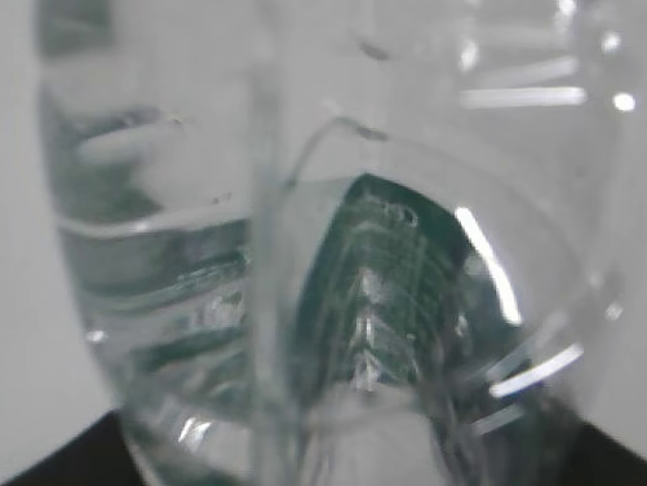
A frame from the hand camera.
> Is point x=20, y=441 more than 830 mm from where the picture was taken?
No.
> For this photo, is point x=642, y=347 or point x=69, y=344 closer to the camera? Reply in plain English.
Looks like point x=642, y=347.
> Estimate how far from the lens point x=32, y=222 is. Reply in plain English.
Roughly 335 mm.
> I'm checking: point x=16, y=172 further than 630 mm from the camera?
No.
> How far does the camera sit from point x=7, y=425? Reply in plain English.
Maybe 328 mm.
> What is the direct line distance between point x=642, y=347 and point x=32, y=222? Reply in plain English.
The distance is about 311 mm.
